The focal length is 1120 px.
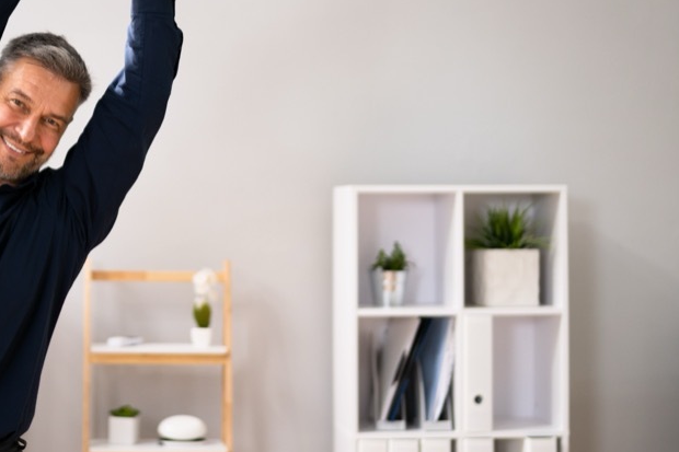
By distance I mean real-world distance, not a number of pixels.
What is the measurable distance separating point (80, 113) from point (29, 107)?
1485mm

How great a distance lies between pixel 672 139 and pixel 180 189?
168cm

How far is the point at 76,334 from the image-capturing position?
3.45 metres

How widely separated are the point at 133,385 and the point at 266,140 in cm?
88

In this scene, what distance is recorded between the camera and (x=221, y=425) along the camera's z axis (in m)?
3.54

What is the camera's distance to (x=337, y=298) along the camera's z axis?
3.54m

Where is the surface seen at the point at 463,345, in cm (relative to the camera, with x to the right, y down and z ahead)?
(36, 35, 341)

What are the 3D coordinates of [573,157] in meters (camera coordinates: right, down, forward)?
(0.77, -0.23, 3.82)

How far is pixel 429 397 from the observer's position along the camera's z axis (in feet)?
11.5

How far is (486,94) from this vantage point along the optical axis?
3750 mm

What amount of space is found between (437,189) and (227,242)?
683mm

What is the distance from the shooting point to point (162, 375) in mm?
3516

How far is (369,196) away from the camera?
3646 millimetres

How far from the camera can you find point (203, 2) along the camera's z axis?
353 centimetres

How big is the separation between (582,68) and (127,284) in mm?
1670

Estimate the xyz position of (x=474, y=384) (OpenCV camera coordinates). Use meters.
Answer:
(0.40, 0.47, 3.42)

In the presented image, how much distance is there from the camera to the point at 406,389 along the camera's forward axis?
3492mm

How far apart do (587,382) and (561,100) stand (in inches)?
36.9
